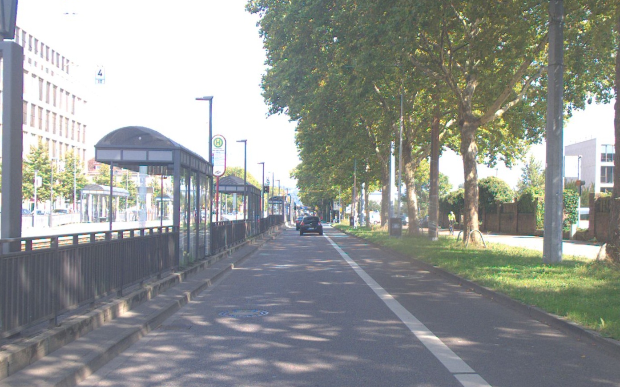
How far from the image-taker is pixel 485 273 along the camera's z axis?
1587 centimetres

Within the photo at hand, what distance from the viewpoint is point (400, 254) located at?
1013 inches

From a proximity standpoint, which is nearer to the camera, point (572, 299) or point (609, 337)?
point (609, 337)

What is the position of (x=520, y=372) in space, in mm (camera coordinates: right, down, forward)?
(2046, 1657, 6886)

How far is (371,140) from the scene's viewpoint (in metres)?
58.1

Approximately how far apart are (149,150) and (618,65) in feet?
84.9

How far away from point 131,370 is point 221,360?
3.10ft

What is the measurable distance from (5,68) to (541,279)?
440 inches

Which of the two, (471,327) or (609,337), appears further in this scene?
(471,327)

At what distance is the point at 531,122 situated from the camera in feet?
123

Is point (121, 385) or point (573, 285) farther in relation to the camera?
point (573, 285)

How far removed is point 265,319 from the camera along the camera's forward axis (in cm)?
1062

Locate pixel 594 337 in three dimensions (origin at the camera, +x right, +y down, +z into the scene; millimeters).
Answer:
(3418, 1642, 8491)

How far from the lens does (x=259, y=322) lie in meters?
10.4

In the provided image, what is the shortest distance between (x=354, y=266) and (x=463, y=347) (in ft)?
40.6

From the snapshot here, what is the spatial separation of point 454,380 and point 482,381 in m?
0.26

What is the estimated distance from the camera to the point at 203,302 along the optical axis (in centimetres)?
1287

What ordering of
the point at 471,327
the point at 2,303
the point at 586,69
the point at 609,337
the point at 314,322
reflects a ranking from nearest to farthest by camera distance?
the point at 2,303 < the point at 609,337 < the point at 471,327 < the point at 314,322 < the point at 586,69

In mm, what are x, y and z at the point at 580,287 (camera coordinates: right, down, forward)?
(5109, 1690, 13404)

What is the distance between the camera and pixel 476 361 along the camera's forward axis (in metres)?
7.38

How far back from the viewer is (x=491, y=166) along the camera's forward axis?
57940 millimetres

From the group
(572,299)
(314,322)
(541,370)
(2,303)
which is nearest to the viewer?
(2,303)

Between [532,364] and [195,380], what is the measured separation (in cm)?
339
